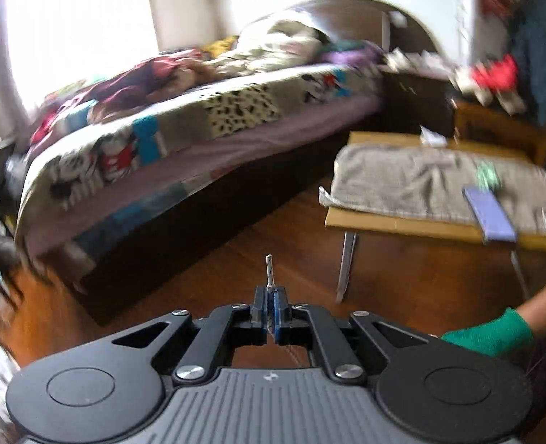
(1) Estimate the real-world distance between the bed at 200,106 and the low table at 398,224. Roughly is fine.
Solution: 27 inches
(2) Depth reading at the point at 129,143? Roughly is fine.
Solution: 26 inches
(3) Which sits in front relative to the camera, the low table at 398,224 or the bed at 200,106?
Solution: The low table
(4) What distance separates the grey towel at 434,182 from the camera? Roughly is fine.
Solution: 20 inches
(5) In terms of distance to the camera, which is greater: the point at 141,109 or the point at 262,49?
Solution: The point at 262,49
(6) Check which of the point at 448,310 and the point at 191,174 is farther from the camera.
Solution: The point at 191,174
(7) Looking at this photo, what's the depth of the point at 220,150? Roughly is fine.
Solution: 33 inches
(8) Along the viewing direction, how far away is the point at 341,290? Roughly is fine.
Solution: 26 inches
